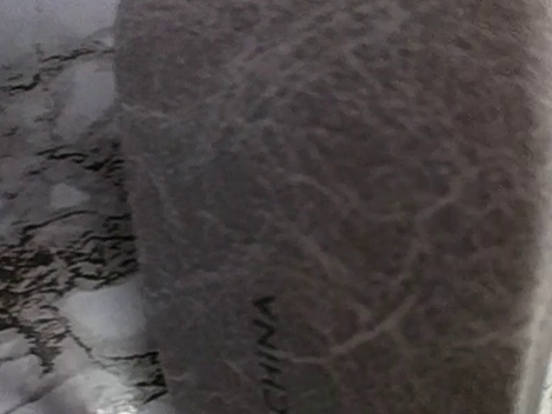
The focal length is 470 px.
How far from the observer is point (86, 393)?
0.323 feet

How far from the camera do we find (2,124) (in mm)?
81

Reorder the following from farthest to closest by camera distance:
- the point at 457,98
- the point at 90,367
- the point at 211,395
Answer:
the point at 90,367 → the point at 211,395 → the point at 457,98

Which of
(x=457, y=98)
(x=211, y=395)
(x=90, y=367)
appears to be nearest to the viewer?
(x=457, y=98)

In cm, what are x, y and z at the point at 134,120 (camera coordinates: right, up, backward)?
(-2.3, 1.4, -7.4)

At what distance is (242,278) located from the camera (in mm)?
63

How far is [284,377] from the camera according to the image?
0.062 m

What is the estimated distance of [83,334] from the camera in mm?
97

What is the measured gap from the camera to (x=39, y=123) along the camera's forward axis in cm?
8.6

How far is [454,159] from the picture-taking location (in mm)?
41

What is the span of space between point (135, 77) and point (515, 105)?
0.057m

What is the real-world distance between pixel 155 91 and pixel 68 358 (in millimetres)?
64

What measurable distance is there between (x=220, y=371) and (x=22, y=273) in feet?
0.160

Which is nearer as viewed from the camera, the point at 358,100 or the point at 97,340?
the point at 358,100

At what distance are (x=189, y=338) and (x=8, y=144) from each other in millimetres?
53

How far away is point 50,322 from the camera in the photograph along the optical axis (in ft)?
0.302

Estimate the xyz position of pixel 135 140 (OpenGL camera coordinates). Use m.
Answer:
(-0.023, 0.011, -0.075)

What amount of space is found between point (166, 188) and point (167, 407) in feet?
0.226

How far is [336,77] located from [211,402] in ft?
0.189

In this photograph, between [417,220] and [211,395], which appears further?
[211,395]

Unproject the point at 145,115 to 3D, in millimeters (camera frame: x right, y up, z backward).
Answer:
(-21, 15, -71)

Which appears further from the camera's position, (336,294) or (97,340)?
(97,340)

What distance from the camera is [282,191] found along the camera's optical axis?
0.055m
